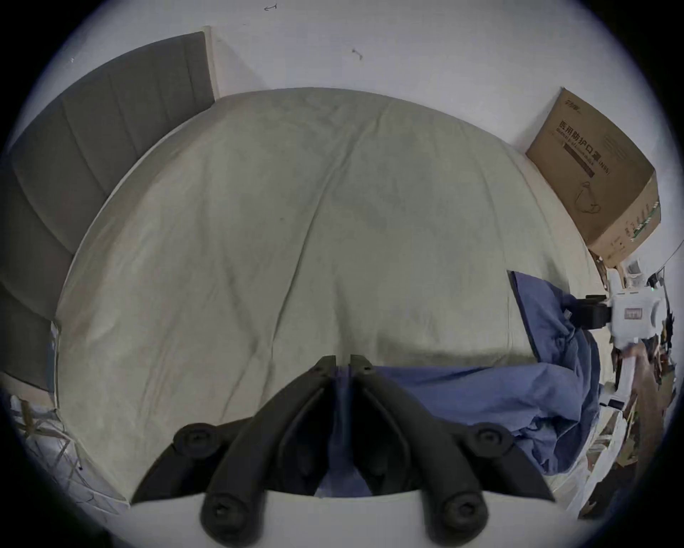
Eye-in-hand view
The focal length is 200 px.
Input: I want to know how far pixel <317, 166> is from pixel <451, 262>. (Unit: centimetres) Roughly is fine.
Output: Best guess: 23cm.
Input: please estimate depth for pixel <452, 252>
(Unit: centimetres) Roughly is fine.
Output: 23cm, roughly.
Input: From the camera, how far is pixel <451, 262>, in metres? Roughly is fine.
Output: 0.22m.
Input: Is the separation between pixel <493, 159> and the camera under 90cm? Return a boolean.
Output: True
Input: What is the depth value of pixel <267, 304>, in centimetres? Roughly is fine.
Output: It's 18cm away.
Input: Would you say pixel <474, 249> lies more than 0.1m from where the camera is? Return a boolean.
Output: True
